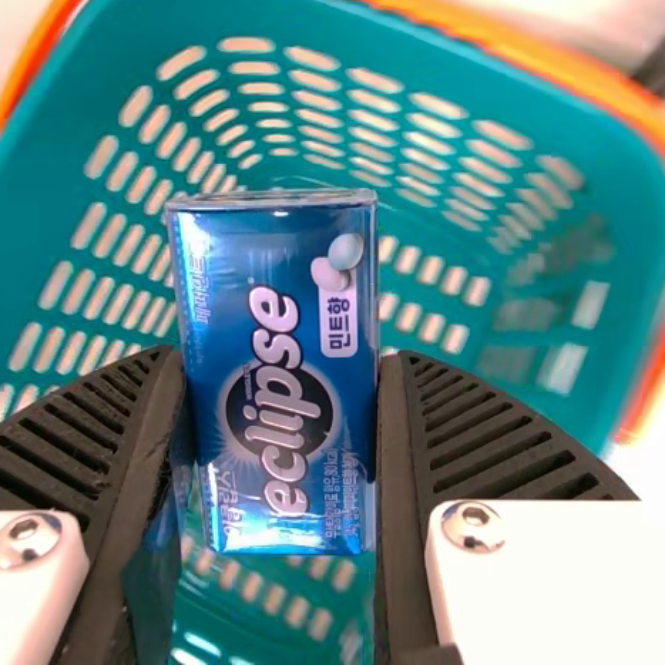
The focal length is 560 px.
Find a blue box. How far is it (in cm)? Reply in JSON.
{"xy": [276, 295], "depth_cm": 10.3}
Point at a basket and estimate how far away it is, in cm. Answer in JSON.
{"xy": [546, 227], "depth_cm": 29.6}
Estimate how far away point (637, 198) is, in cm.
21.7
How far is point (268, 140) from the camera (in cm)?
36.7
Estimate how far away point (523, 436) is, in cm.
9.0
